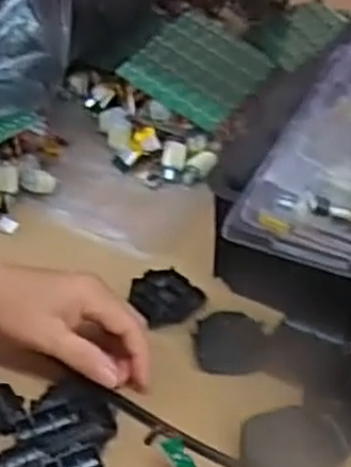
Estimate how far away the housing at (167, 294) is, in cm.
63.9
